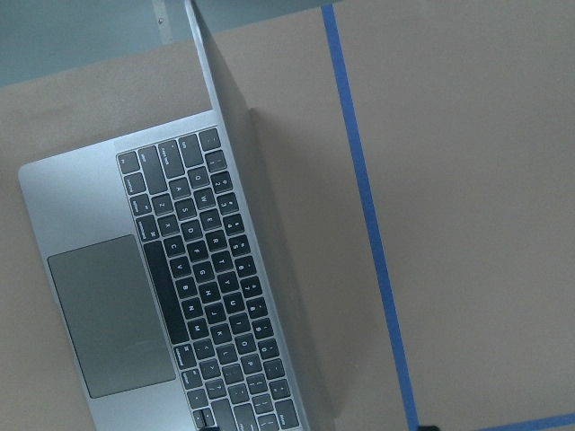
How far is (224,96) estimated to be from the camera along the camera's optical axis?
0.177 metres

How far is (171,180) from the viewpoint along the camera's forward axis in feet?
1.178

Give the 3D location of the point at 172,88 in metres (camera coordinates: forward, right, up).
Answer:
(0.362, -0.099, 0.112)

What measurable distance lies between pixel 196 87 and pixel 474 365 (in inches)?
13.65

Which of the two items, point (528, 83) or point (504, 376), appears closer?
point (528, 83)

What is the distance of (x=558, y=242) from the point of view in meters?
0.355

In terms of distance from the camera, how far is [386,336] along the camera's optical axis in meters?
0.373

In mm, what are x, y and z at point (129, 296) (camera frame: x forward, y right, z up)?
(369, -139, -70)

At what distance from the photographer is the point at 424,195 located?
0.361 m

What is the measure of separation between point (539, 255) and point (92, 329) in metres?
0.397

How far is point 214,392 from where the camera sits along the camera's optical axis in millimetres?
369

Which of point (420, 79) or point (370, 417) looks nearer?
point (420, 79)

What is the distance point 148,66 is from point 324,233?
21.2 centimetres

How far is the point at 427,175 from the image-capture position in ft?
1.178

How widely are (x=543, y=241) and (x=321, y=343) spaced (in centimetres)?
21.1

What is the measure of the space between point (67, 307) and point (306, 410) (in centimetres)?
29.9

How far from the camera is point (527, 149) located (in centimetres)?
35.0

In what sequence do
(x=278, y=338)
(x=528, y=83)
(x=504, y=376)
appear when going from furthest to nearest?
(x=504, y=376) > (x=528, y=83) > (x=278, y=338)

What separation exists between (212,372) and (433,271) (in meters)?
0.214

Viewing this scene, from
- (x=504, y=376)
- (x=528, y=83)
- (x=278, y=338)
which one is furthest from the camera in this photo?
(x=504, y=376)

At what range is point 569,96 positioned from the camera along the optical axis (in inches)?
13.51

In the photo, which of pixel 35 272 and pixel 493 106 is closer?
pixel 493 106

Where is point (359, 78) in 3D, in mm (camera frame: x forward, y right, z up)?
(356, 62, 119)
